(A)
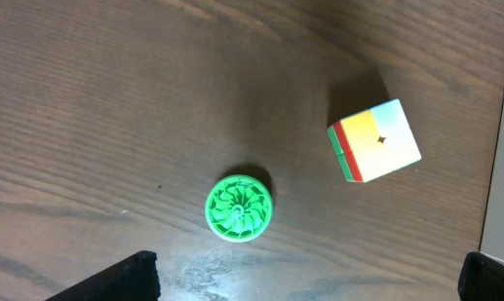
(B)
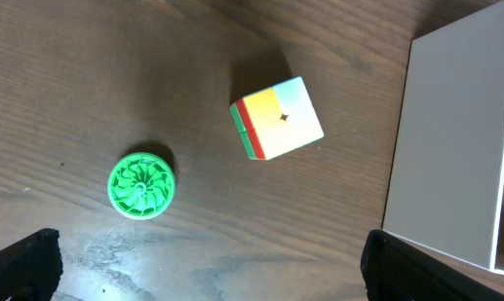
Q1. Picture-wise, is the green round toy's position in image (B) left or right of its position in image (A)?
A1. Left

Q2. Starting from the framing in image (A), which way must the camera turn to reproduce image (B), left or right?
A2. Right

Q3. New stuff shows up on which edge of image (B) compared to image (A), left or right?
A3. Right

